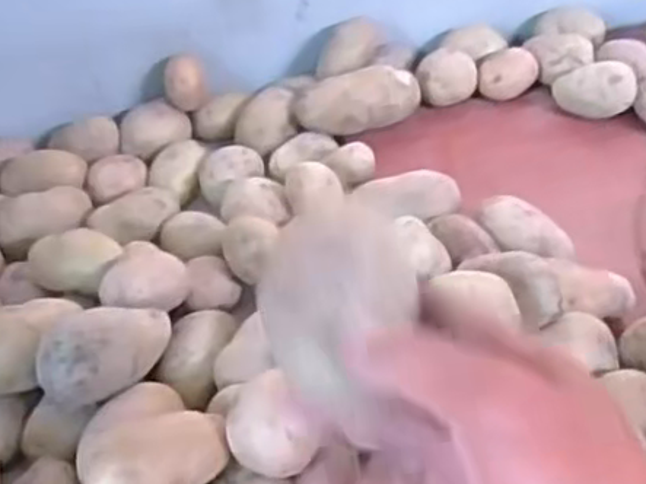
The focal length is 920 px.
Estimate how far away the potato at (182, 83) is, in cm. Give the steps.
Opposite edges: (185, 54), (185, 112)
True size ≈ 5.3 cm
Size in the image = 112 - 54 = 58 px
Depth = focal length × true size / size in the image = 920 × 5.3 / 58 = 84.1 cm
